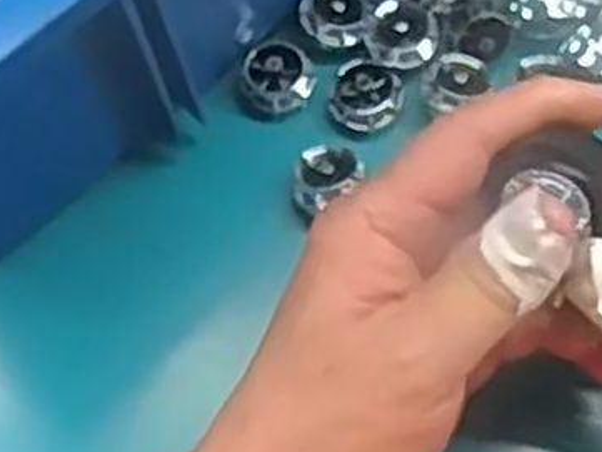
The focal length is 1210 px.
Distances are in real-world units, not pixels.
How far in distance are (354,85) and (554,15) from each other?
0.237 feet

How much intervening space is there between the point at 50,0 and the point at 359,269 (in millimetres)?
103

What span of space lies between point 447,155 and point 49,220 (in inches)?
6.14

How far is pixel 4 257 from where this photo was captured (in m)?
0.41

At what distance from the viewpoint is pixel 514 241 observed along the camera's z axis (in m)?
0.29

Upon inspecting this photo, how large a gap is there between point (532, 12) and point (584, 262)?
136 millimetres

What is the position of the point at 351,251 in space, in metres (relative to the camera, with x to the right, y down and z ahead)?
(0.013, 0.006, 0.306)

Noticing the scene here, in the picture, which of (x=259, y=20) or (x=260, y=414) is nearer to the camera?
(x=260, y=414)

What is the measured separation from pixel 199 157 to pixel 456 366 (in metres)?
0.16

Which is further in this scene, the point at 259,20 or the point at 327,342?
the point at 259,20

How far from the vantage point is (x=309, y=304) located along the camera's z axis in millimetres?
305

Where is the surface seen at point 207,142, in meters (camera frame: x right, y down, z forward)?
(-0.031, -0.029, 0.419)

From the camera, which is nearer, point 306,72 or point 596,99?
point 596,99

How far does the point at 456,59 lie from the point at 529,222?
0.13m

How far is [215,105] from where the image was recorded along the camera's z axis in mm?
417

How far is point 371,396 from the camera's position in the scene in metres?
0.29

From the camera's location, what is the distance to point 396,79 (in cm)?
41.1

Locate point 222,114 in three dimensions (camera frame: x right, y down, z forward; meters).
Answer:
(-0.026, -0.038, 0.418)

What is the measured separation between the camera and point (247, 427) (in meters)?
0.30

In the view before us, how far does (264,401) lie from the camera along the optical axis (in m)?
0.30

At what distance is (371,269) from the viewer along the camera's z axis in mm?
304
